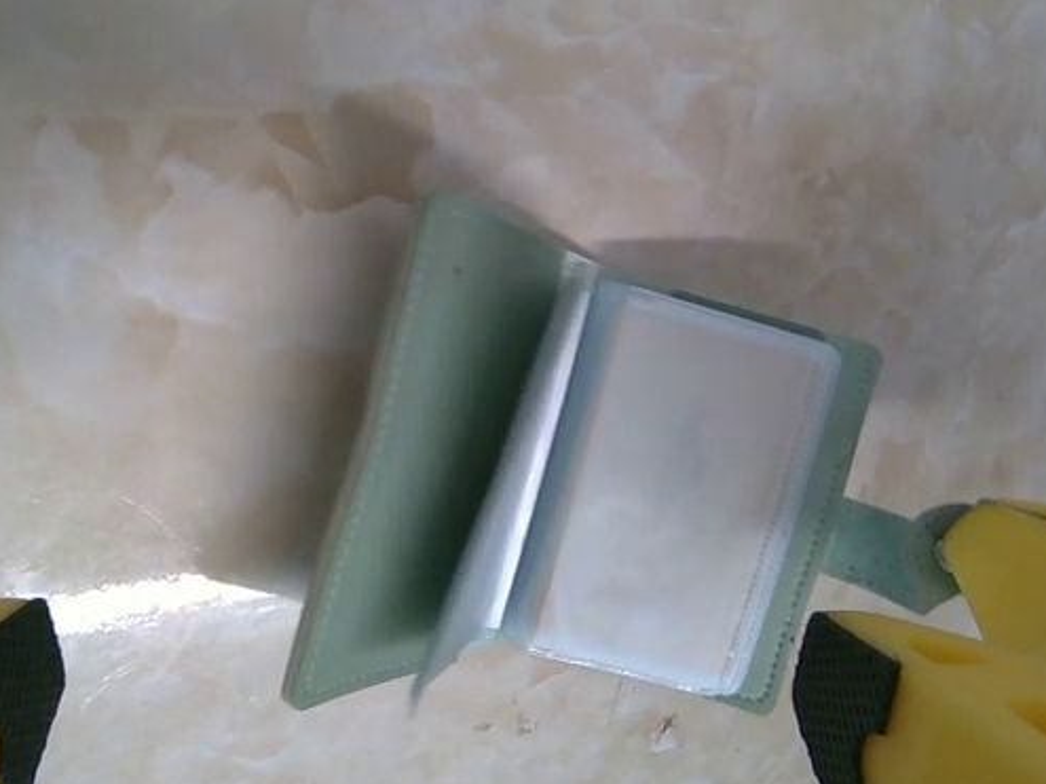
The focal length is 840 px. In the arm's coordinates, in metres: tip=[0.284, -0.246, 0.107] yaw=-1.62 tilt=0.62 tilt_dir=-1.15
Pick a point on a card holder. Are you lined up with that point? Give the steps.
Card holder: pixel (457, 461)
Spot straight below the gripper: (184, 436)
Gap right in the image ≈ 0.059 m
Gap up in the image ≈ -0.011 m
Image right, in the arm's axes = (cos(yaw), sin(yaw)) = (cos(-1.62), sin(-1.62)) = (-0.049, -0.999)
Image up, in the arm's axes = (-sin(yaw), cos(yaw)) = (0.999, -0.049)
Move = gap right × image right + gap up × image up = 0.059 × (-0.049, -0.999) + (-0.011) × (0.999, -0.049) = (-0.014, -0.058) m
New position = tip + move = (0.284, -0.246) + (-0.014, -0.058) = (0.270, -0.304) m
Length of the move = √((-0.014)² + (-0.058)²) = 0.060 m
Lined up (within 0.02 m)? 0.060 ≥ 0.02, so no
